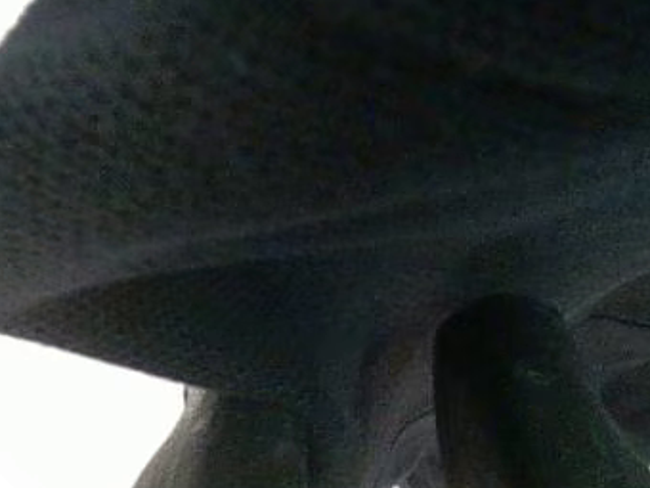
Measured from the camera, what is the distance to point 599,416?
7.1 centimetres

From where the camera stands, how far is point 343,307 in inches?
2.96

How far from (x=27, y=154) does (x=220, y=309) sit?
0.020 metres

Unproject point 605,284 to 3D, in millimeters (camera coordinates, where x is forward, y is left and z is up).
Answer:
(99, -36, -5)

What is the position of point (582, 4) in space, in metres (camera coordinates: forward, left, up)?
(0.072, -0.023, 0.022)

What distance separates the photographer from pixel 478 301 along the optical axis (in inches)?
3.54

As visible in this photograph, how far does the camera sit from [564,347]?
0.273ft

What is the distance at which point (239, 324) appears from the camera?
0.067 m

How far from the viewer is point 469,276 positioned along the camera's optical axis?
0.087 metres

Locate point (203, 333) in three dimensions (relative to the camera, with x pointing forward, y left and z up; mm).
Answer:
(66, 10, -8)

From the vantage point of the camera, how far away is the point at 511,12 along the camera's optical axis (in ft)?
0.234

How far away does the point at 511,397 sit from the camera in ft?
0.241

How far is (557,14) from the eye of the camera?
0.072 m
